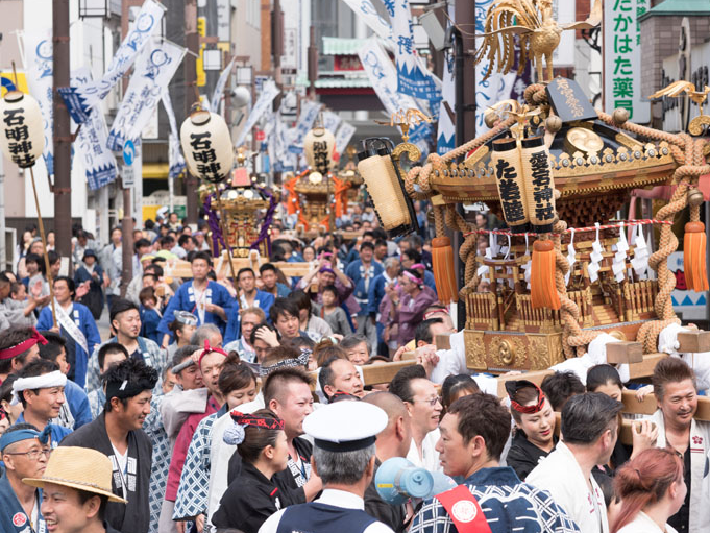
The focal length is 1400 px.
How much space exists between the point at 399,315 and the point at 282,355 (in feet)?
21.8

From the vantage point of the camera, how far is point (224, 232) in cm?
1525

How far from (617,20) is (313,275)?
5393 millimetres

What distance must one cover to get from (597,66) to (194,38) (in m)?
9.00

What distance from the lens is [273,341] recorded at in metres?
9.94

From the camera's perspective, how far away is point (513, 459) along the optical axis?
620 cm

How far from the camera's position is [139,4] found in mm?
36855

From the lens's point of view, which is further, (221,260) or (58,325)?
(221,260)

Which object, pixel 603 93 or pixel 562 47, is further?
pixel 562 47

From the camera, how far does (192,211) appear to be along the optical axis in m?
33.9

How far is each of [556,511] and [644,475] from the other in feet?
1.26

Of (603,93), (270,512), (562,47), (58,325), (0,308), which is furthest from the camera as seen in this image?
(562,47)

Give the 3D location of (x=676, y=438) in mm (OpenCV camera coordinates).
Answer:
(1562, 837, 6819)

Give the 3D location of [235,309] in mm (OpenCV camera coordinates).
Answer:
(-1232, 439, 14441)

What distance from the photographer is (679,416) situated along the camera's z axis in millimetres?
6755

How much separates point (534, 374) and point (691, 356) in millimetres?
1112

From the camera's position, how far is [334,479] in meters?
4.85

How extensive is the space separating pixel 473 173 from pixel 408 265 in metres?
9.17

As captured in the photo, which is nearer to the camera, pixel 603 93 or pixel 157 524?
pixel 157 524

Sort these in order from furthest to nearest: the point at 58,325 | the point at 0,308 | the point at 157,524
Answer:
the point at 0,308 > the point at 58,325 > the point at 157,524

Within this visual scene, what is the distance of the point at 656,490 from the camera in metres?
4.97

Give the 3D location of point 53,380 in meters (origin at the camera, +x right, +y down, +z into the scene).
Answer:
(-1.62, 0.61, 7.59)

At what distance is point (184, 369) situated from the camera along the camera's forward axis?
8.46 m
